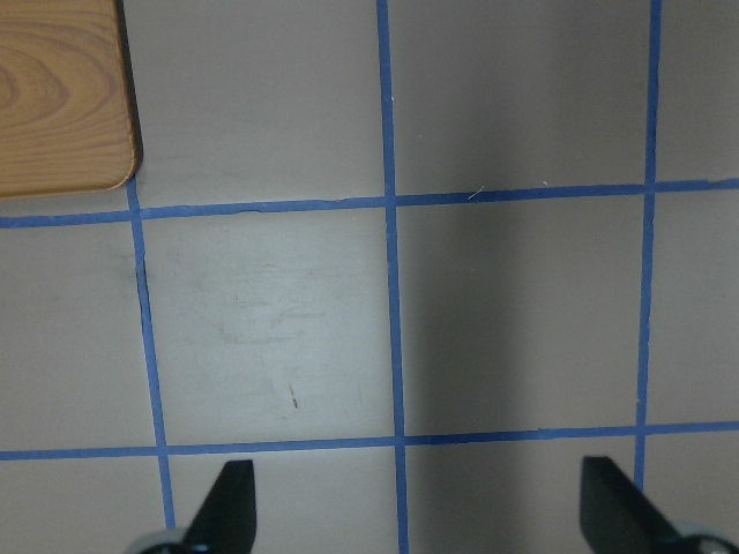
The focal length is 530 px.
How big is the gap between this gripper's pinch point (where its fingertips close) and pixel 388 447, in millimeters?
393

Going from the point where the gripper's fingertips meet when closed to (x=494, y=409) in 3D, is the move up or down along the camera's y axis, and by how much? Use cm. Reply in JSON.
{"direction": "down", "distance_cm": 7.4}

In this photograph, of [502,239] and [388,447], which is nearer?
[502,239]

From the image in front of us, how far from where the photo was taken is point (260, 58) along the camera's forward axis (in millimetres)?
479

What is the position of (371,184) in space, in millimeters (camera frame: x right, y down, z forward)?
(-3, -85, 496)

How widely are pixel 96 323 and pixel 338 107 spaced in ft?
1.025

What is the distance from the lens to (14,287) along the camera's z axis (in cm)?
51.4

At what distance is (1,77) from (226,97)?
0.205 m

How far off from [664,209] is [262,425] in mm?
438

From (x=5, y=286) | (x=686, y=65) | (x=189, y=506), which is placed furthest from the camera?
(x=189, y=506)

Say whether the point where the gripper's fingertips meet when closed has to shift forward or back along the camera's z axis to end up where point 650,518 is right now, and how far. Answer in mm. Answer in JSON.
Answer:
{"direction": "back", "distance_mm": 47}

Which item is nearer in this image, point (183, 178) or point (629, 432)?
point (183, 178)

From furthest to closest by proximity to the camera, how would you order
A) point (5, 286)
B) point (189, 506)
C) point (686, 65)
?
point (189, 506)
point (5, 286)
point (686, 65)

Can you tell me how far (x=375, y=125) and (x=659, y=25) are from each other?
0.266 meters

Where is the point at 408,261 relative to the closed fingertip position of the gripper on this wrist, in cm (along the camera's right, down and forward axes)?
(2.0, -7.2, 34.7)

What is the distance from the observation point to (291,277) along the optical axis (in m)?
0.510

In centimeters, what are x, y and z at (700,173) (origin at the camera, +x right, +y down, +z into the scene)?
(30.1, -9.5, 49.2)

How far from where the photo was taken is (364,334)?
0.518 metres

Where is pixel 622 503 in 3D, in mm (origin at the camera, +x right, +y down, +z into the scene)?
(56, 52, 121)

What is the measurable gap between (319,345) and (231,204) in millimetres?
158

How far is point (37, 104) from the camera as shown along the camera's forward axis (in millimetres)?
484

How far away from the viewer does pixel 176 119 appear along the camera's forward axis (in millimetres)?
488

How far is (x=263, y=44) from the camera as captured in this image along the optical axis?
0.477 metres

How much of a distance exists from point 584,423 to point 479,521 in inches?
5.79

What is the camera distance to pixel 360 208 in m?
0.499

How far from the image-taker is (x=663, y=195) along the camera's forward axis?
0.495 m

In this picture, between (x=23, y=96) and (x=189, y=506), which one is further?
(x=189, y=506)
